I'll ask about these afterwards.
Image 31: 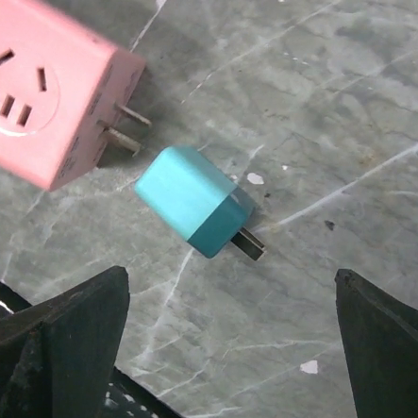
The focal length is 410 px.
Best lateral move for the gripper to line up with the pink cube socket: left.
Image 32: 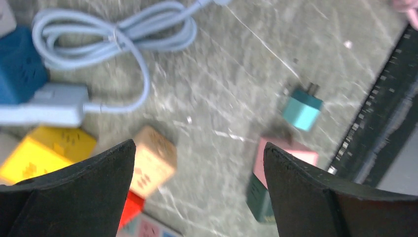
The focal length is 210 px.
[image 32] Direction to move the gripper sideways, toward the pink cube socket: right.
